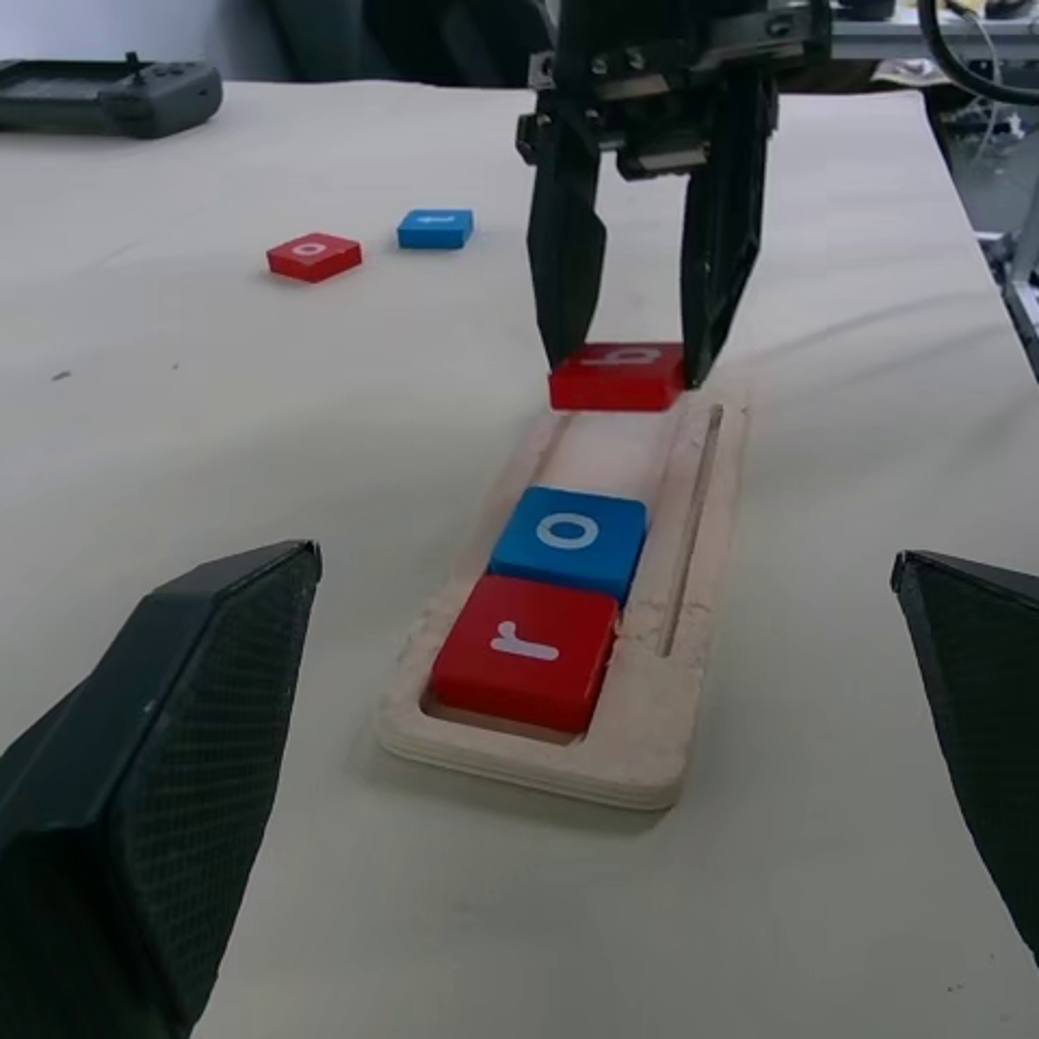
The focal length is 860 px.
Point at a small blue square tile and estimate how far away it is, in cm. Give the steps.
Position in the image: (572, 540)
Opposite edges: (508, 523), (637, 553)
Size in the image = sqrt((637 - 508)^2 + (553 - 523)^2) = 132 px
Physical size: about 2.9 cm
Distance = focal length * physical size / size in the image = 860 * 2.9 / 132 = 18.9 cm
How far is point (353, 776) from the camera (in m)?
0.15
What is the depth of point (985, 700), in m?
0.08
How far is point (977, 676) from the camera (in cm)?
8.5
